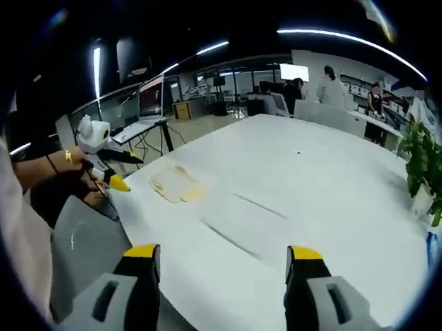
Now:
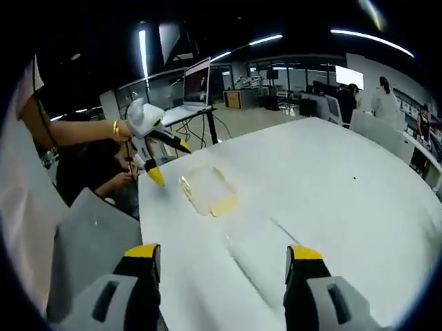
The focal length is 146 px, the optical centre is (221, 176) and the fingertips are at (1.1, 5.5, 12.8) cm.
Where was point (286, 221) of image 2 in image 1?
[250, 194]
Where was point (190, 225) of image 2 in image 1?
[166, 213]
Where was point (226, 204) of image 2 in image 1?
[194, 191]
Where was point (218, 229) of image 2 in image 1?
[192, 211]
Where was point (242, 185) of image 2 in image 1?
[205, 176]
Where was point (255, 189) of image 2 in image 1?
[216, 176]
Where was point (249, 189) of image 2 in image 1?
[212, 177]
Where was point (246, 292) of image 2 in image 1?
[230, 251]
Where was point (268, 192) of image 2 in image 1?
[227, 176]
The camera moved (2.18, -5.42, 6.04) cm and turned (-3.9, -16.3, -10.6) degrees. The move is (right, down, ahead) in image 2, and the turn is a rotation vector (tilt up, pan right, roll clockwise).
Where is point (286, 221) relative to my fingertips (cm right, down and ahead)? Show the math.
Match in image 1: (250, 194)
Lens distortion: too large to triangulate
Estimated depth ~ 26.4 cm
Right of the camera ~ 13.2 cm
Down from the camera ~ 9.2 cm
Offset = (right, down, depth) - fingertips = (13.2, 9.2, 26.4) - (1.1, 5.5, 12.8) = (12.1, 3.7, 13.6) cm
Is that point where the fingertips would close? no
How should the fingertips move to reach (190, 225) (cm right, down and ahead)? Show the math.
Match in image 1: (166, 213)
Lens distortion: small
Without the rotation = (166, 213) rotated by (3.9, 16.3, 10.6) degrees = (206, 194)
Shift in y = 194 - 225 = -31 px
Pixels from centre = 194 - 176 = 18 px
Depth = (focal length * move down - pixels from centre * move ahead) / shift = (146 * (-5.42) - 18 * 6.04) / (-31) = (-791.32 - 108.72) / (-31) = -900.04 / (-31) = 29.0 cm
Right of the camera ~ -6.6 cm
Down from the camera ~ 10.5 cm
Offset = (right, down, depth) - fingertips = (-6.6, 10.5, 29.0) - (1.1, 5.5, 12.8) = (-7.7, 5.0, 16.2) cm
Is that point where the fingertips would close? no
